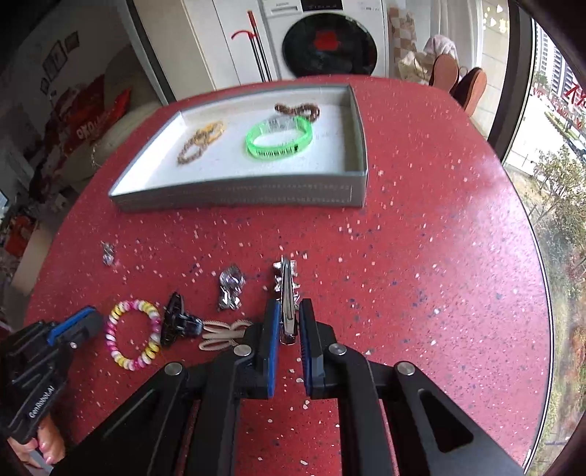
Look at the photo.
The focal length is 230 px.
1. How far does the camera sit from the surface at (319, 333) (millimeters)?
84 millimeters from the camera.
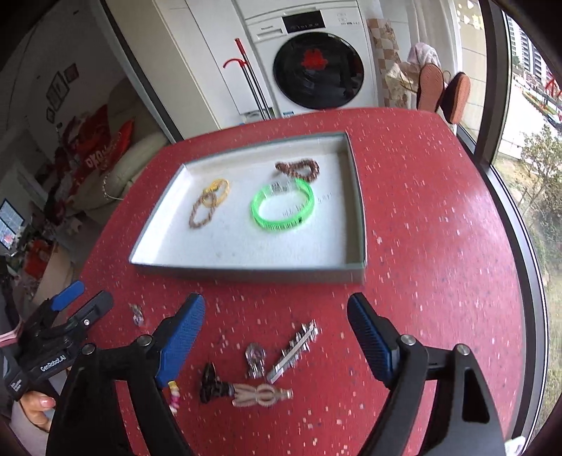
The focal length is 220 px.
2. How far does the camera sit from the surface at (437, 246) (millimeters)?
175 millimeters from the camera.
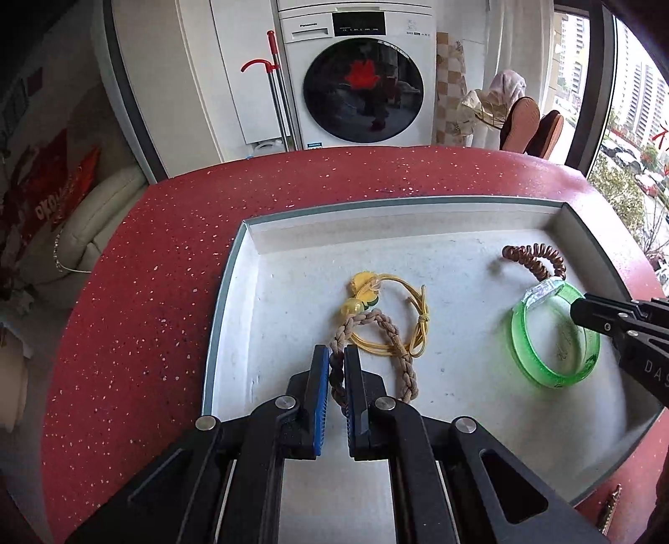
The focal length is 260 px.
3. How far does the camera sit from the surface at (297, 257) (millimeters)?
189 millimeters from the camera.
